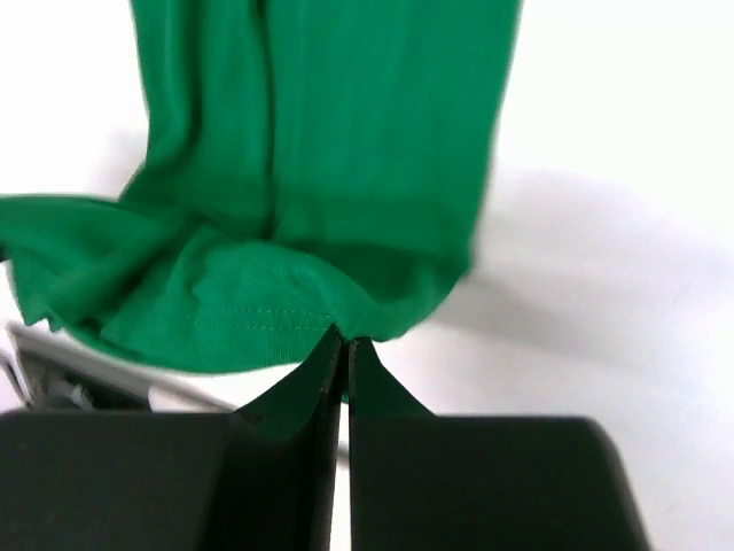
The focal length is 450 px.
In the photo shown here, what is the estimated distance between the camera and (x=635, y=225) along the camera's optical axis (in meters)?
0.192

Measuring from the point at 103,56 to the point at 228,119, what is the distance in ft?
0.327

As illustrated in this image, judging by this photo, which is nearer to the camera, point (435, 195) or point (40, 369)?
point (435, 195)

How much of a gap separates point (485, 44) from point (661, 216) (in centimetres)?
10.3

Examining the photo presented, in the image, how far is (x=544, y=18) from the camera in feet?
0.573

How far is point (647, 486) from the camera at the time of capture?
9.55 inches

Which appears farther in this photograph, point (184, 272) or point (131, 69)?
point (131, 69)

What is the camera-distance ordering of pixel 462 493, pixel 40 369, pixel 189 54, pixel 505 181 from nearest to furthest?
pixel 462 493
pixel 505 181
pixel 189 54
pixel 40 369

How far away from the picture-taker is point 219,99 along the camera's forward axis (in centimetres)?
24.6

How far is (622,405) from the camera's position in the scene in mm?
229

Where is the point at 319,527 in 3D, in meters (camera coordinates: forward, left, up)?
(0.070, 0.008, -0.038)

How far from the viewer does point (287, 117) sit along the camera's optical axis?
235mm

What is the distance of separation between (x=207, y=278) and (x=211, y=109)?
4.22 inches

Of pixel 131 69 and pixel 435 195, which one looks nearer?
pixel 435 195

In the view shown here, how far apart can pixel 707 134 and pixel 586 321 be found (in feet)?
0.304

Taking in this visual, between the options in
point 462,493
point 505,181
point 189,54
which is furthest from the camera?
point 189,54

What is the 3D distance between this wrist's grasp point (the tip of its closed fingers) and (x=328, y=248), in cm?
10.0

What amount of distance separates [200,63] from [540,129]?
0.181 meters

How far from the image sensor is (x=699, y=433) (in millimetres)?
218

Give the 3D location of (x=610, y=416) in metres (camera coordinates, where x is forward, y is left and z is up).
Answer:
(0.234, -0.128, -0.070)

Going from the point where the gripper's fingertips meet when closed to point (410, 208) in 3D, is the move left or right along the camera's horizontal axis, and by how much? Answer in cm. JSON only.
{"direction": "right", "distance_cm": 2.8}

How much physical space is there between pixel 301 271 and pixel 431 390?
0.138m

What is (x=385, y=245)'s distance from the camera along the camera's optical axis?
23.2 cm

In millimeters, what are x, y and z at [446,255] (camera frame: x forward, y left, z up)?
(225, -40, 14)

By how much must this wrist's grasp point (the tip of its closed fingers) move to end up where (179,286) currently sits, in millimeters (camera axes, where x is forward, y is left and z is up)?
(55, 79, 15)

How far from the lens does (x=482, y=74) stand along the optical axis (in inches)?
7.51

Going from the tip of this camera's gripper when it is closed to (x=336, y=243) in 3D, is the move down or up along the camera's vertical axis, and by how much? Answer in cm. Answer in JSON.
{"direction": "up", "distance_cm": 3.7}
